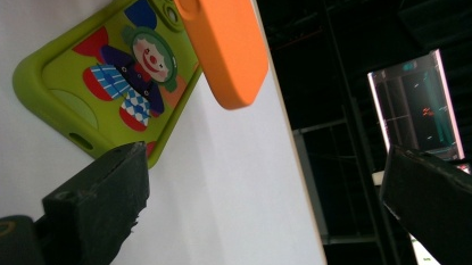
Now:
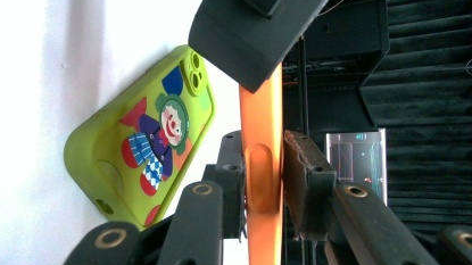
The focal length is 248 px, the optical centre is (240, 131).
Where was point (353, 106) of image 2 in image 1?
[393, 35]
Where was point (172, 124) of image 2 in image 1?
[151, 59]
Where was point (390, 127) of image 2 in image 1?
[446, 47]
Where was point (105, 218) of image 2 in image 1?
[87, 155]
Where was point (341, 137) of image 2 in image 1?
[386, 72]
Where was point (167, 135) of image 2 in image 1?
[147, 70]
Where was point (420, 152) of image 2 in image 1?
out of view
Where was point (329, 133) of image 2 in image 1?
[371, 72]
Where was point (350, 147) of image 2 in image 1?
[400, 81]
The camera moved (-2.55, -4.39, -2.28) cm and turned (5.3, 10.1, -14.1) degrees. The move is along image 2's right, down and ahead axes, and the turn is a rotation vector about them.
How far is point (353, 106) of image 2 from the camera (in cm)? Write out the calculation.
Same point in image 1: (393, 35)
Lens distortion: small
Without the rotation = (393, 35) rotated by (-5.3, -10.1, 14.1) degrees = (349, 98)
Parallax in y = 98 - 106 = -8 px, too small to triangulate
Estimated depth ≈ 146.0 cm
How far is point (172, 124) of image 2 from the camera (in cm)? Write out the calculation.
Same point in image 1: (151, 59)
Lens distortion: small
Without the rotation = (151, 59) rotated by (-5.3, -10.1, 14.1) degrees = (121, 53)
Parallax in y = 53 - 124 = -71 px
Pixels from centre = 53 - 131 = -78 px
Depth = (focal length · move down - pixels from centre · move ahead) / parallax = (248 · (-4.39) - (-78) · (-2.28)) / (-71) = (-1088.72 - 177.84) / (-71) = -1266.56 / (-71) = 17.8 cm
